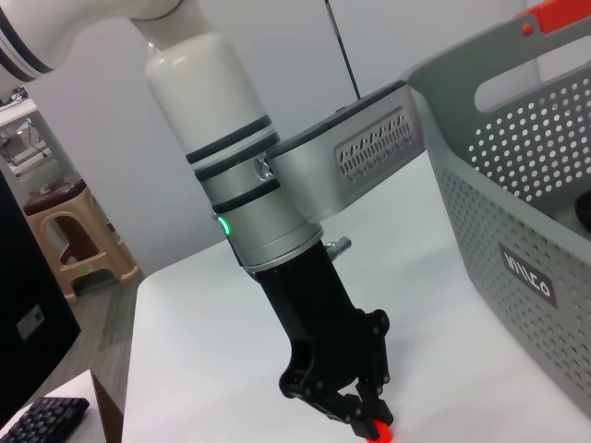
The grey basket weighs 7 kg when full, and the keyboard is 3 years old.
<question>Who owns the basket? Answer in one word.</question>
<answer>Unknown</answer>
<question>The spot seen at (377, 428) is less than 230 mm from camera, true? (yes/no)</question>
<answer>No</answer>
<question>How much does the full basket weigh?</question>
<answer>The full basket weighs 7 kg.</answer>
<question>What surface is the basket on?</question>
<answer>The basket is on a white tabletop.</answer>
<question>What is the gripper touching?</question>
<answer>The gripper's tips are at a small bright red object on the white surface.</answer>
